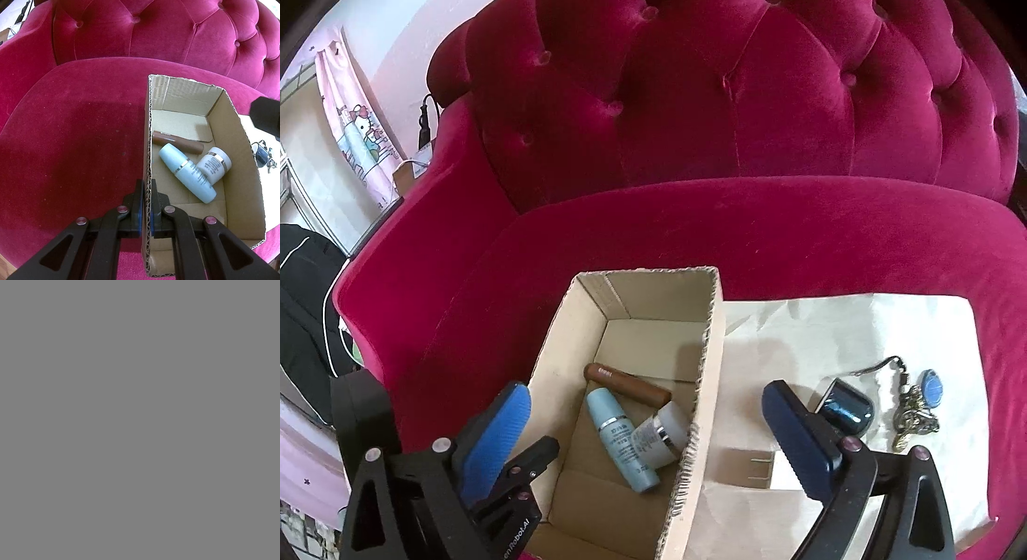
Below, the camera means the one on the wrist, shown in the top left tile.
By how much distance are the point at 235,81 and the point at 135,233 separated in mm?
517

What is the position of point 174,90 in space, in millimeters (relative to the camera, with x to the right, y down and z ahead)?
(47, -71, 175)

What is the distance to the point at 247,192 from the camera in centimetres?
9.9

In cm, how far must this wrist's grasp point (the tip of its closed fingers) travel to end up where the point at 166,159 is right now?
3.8

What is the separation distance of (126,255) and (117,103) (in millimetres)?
216

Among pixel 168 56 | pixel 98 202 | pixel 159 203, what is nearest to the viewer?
pixel 159 203

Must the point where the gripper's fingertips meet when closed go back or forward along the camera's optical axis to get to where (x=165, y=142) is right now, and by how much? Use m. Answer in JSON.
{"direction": "forward", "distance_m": 0.039}

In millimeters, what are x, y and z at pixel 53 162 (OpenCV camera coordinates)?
(-118, 28, 149)

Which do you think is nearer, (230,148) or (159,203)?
(159,203)

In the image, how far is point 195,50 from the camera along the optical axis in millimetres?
325

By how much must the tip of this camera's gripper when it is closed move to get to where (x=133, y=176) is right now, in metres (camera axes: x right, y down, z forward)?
(-0.013, -0.002, 0.021)

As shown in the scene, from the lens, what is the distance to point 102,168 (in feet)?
0.496

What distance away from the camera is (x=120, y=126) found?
0.618 feet

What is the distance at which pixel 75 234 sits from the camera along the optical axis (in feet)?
0.162

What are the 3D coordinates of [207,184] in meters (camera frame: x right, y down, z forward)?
(0.074, 0.049, 0.126)

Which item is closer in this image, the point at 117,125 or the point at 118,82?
the point at 117,125

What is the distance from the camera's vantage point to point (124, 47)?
0.338 meters

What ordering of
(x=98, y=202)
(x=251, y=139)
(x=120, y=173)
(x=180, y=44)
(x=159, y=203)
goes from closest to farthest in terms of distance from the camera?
(x=159, y=203) → (x=98, y=202) → (x=120, y=173) → (x=251, y=139) → (x=180, y=44)

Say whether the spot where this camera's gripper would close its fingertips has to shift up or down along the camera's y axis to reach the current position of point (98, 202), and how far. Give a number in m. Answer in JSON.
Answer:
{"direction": "down", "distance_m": 0.023}

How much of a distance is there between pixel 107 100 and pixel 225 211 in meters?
0.249

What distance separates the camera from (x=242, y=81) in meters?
0.371

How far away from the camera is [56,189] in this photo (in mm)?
130

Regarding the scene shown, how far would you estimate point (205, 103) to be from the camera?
0.600ft

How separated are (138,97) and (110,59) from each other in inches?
8.27

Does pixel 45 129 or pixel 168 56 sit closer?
pixel 45 129

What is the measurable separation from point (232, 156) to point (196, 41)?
1.216 feet

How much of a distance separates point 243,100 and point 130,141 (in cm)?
34.1
